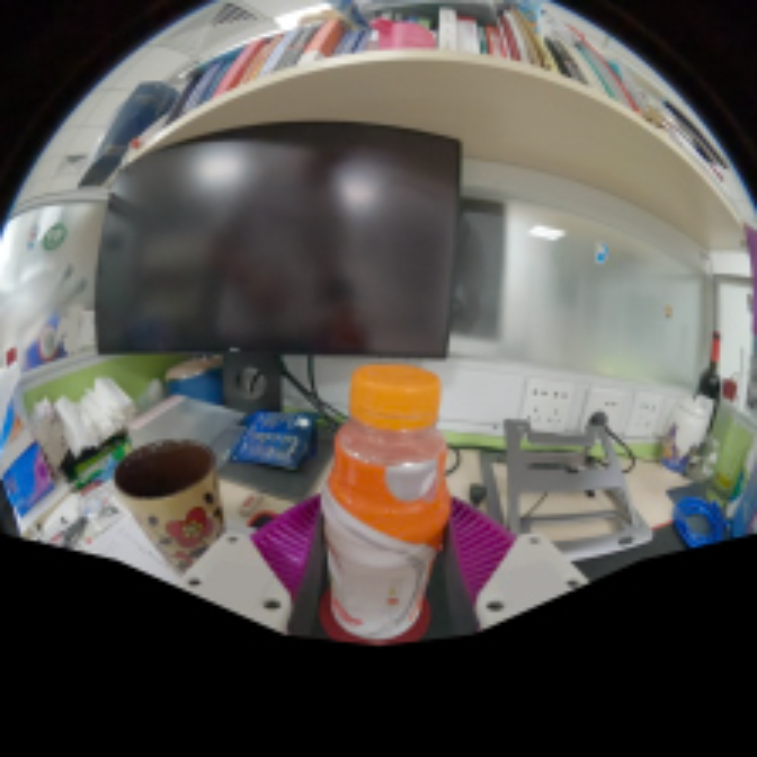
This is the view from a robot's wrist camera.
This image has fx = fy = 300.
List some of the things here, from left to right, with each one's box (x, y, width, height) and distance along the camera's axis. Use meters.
1. black computer monitor: [95, 122, 365, 236], 0.321 m
2. floral brown cup: [115, 439, 108, 136], 0.194 m
3. blue snack packet: [230, 412, 88, 58], 0.365 m
4. grey laptop stand: [480, 419, 172, 142], 0.314 m
5. white power socket: [520, 378, 55, 55], 0.417 m
6. white power socket: [581, 389, 51, 47], 0.387 m

